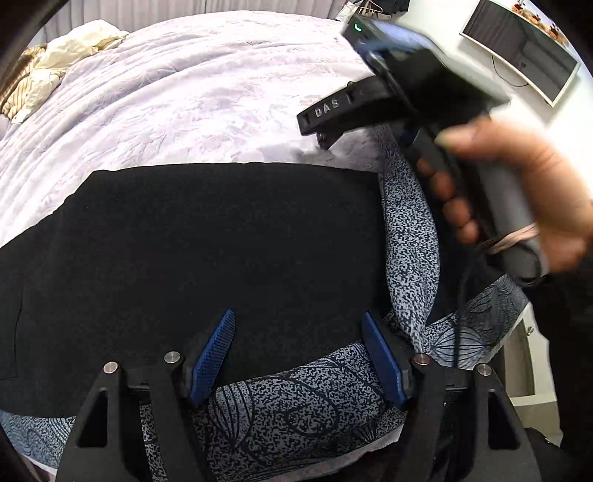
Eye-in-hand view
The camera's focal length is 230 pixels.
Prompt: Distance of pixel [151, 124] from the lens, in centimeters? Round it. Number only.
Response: 18

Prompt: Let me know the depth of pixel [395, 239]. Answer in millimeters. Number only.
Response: 127

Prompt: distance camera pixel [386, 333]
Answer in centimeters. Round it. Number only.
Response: 9

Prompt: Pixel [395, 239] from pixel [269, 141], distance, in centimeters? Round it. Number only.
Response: 14

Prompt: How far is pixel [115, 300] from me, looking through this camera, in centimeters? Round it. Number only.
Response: 10

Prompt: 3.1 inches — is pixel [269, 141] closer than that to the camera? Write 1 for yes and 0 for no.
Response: 0

